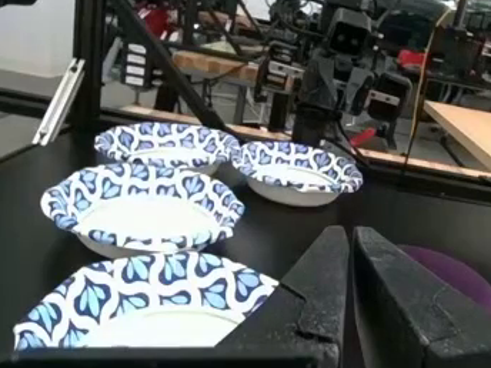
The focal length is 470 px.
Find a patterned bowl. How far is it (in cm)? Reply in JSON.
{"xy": [137, 208], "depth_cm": 50.0}
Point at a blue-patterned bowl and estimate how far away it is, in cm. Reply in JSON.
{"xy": [143, 301], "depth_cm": 34.6}
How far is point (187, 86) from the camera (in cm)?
75.1
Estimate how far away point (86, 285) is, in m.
0.32
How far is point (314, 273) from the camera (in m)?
0.08
